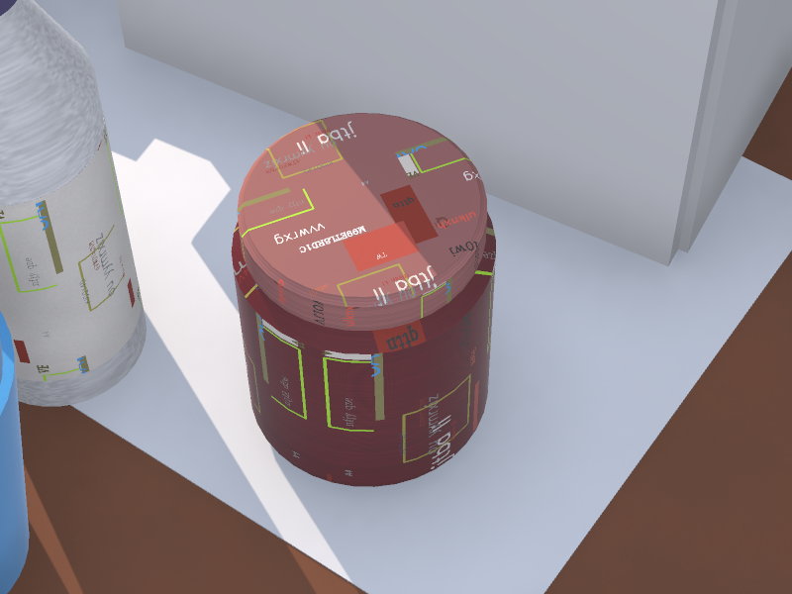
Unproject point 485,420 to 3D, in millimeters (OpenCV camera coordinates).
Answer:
(29, 40, 580)

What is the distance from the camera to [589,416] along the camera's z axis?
58.1 centimetres

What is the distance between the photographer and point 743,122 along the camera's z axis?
2.035ft

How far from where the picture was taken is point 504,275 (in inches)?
24.20

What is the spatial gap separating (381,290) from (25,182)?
10.3cm

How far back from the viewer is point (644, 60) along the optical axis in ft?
1.80

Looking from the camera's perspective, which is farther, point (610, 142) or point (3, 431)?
point (610, 142)

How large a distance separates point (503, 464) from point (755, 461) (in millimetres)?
80

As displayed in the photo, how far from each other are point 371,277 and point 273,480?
104mm

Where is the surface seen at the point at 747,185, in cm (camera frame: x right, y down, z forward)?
(12.4, -3.9, 63.7)

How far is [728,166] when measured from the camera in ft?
2.06

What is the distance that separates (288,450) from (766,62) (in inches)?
8.32

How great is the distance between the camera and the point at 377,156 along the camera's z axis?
517 mm

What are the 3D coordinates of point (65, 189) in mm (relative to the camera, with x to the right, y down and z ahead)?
(-93, -30, 508)

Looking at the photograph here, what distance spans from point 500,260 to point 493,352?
0.04 m

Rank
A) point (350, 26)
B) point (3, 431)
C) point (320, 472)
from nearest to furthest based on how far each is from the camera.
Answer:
point (3, 431) → point (320, 472) → point (350, 26)

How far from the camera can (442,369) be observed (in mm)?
520

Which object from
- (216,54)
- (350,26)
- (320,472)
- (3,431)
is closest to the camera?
(3,431)

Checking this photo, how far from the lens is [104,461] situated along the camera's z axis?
0.57 meters

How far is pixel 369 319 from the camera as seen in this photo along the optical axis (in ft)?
1.62

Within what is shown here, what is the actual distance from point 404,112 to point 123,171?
10.4cm

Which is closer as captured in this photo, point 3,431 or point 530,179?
point 3,431
